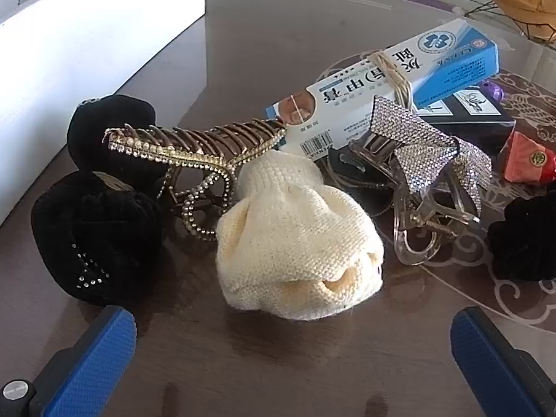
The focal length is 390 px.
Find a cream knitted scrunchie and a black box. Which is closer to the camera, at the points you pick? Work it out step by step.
Cream knitted scrunchie: pixel (300, 250), depth ~ 15.0 cm
Black box: pixel (468, 114), depth ~ 26.9 cm
Depths: 15.0 < 26.9
Answer: cream knitted scrunchie
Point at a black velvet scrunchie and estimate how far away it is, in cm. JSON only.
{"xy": [99, 236], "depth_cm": 17.2}
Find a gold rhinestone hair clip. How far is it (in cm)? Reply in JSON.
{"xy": [219, 150], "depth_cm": 19.7}
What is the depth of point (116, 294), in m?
0.173
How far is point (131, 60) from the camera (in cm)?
33.6
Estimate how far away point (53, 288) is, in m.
0.186
